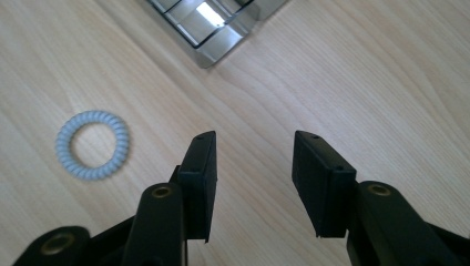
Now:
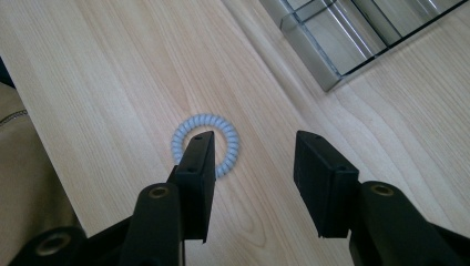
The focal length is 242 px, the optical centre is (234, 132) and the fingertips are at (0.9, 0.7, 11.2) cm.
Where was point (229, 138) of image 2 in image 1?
[116, 130]
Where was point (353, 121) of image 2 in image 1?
[237, 92]
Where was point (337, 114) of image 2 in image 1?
[221, 88]
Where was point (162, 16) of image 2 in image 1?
[26, 18]
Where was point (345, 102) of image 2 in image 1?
[226, 75]
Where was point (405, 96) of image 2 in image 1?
[280, 61]
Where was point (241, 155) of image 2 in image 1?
[133, 146]
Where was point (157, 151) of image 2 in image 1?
[45, 160]
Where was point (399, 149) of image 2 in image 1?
[288, 115]
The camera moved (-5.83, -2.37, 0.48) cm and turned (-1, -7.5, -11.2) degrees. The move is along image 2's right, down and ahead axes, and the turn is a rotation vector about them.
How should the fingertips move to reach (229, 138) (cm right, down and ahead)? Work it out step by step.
In image 1: (116, 130)
Lens distortion: small
Without the rotation = (116, 130) rotated by (1, 7.5, 11.2) degrees = (156, 107)
Parallax in x = 156 - 229 = -73 px
Pixels from centre = 156 - 234 = -78 px
Depth = (focal length * move right - pixels from centre * move ahead) / parallax = (242 * (-5.83) - (-78) * 0.48) / (-73) = (-1410.86 - (-37.44)) / (-73) = -1373.42 / (-73) = 18.8 cm
Right of the camera = (x - centre x) * depth / focal length = (229 - 234) * 18.8 / 242 = -0.4 cm
Down from the camera = (y - centre y) * depth / focal length = (138 - 132) * 18.8 / 242 = 0.5 cm
Offset = (right, down, depth) - fingertips = (-0.4, 0.5, 18.8) - (0.9, 0.7, 11.2) = (-1.3, -0.2, 7.6) cm
Between the fingers? no
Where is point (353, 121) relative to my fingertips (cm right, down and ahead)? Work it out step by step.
In image 1: (237, 92)
Lens distortion: small
Without the rotation = (237, 92) rotated by (1, 7.5, 11.2) degrees = (277, 92)
Parallax in x = 277 - 353 = -76 px
Pixels from centre = 277 - 234 = 43 px
Depth = (focal length * move right - pixels from centre * move ahead) / parallax = (242 * (-5.83) - 43 * 0.48) / (-76) = (-1410.86 - 20.64) / (-76) = -1431.5 / (-76) = 18.8 cm
Right of the camera = (x - centre x) * depth / focal length = (353 - 234) * 18.8 / 242 = 9.2 cm
Down from the camera = (y - centre y) * depth / focal length = (121 - 132) * 18.8 / 242 = -0.9 cm
Offset = (right, down, depth) - fingertips = (9.2, -0.9, 18.8) - (0.9, 0.7, 11.2) = (8.3, -1.6, 7.6) cm
Between the fingers? no
